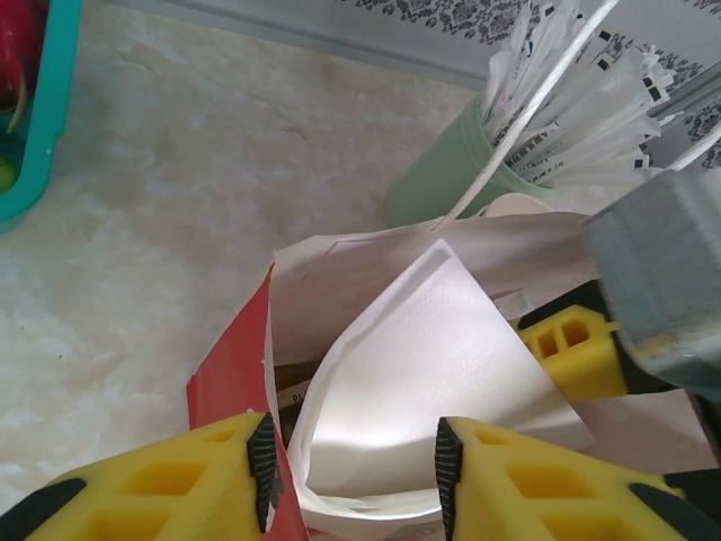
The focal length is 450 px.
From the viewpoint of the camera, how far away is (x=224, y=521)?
0.063 meters

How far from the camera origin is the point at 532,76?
30.2cm

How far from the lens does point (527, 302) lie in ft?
0.825

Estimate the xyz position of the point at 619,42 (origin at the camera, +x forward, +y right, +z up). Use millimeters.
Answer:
(608, 369, 322)

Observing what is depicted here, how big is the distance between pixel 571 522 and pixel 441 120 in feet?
1.790

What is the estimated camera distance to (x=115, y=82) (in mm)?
395

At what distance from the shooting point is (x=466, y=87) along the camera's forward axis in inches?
23.38

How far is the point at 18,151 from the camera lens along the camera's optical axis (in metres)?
0.313

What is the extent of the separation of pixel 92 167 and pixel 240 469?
14.70 inches

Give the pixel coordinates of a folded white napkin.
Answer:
(404, 360)

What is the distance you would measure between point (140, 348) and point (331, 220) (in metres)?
0.207

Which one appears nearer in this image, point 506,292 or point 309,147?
point 506,292

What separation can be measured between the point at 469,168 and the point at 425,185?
6.3cm

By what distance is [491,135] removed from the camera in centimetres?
34.5

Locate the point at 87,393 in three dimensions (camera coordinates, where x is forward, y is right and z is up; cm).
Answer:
(31.2, -18.9, -8.5)

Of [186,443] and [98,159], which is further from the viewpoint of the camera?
[98,159]

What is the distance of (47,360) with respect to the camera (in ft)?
1.014

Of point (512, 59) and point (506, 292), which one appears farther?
point (512, 59)
